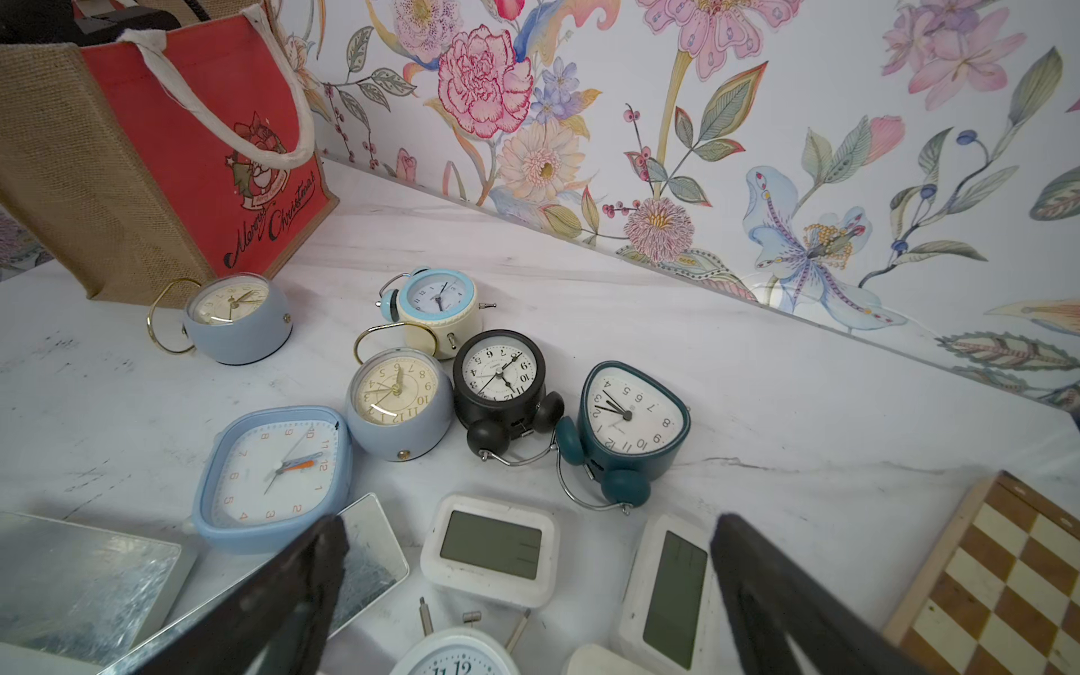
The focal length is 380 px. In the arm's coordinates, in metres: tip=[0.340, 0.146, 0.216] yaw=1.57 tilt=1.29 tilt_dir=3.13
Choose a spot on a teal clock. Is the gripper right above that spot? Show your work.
Teal clock: at (629, 410)
Where the gripper would land: (515, 672)
Offset right in the picture ≈ 0.084 m
Offset up in the picture ≈ 0.143 m
Picture right, in the arm's axes = (cos(yaw), sin(yaw)) = (cos(1.57), sin(1.57)) = (0.001, 1.000)
Picture up, in the arm's axes = (-sin(yaw), cos(yaw)) = (-1.000, 0.001)
Move = offset right × picture right + offset up × picture up = 0.084 × (0.001, 1.000) + 0.143 × (-1.000, 0.001) = (-0.143, 0.084) m
Goal = tip + move = (0.340, 0.146) + (-0.143, 0.084) = (0.197, 0.230) m
Length of the move = √((-0.143)² + 0.084²) = 0.166 m
Lined up (within 0.02 m)? 0.166 ≥ 0.02, so no
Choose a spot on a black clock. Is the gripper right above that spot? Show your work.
Black clock: at (500, 371)
Where the gripper would land: (515, 672)
Offset right in the picture ≈ -0.021 m
Offset up in the picture ≈ 0.183 m
Picture right, in the arm's axes = (cos(yaw), sin(yaw)) = (cos(1.57), sin(1.57)) = (0.001, 1.000)
Picture up, in the arm's axes = (-sin(yaw), cos(yaw)) = (-1.000, 0.001)
Move = offset right × picture right + offset up × picture up = -0.021 × (0.001, 1.000) + 0.183 × (-1.000, 0.001) = (-0.183, -0.021) m
Goal = tip + move = (0.340, 0.146) + (-0.183, -0.021) = (0.157, 0.125) m
Length of the move = √((-0.183)² + (-0.021)²) = 0.184 m
Lined up (within 0.02 m)? 0.184 ≥ 0.02, so no
